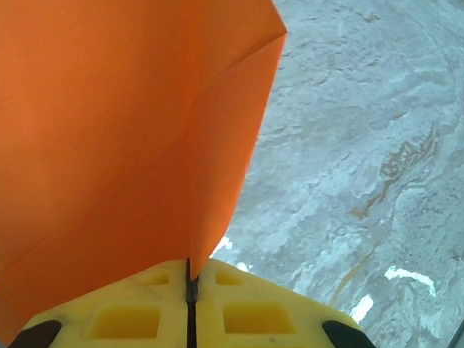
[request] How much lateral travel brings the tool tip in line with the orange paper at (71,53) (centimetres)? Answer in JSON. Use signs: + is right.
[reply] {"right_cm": -3.4}
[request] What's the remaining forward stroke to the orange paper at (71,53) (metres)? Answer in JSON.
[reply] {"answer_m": 0.041}
